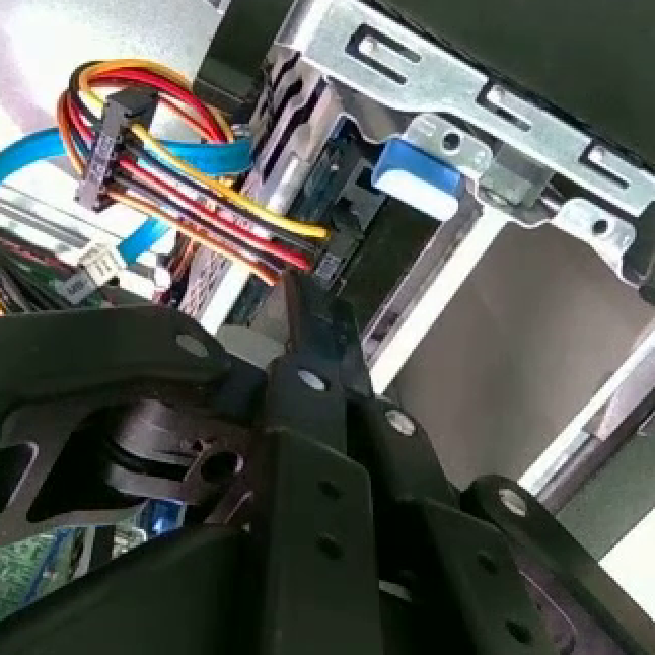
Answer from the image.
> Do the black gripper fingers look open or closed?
The fingers look closed or nearly closed, with their tips close together.
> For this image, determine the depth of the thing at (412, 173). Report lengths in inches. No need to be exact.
6 inches.
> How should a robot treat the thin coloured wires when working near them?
Gently, without yanking or snagging them
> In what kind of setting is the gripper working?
It is working inside what looks like an open computer case with metal framing and cables.
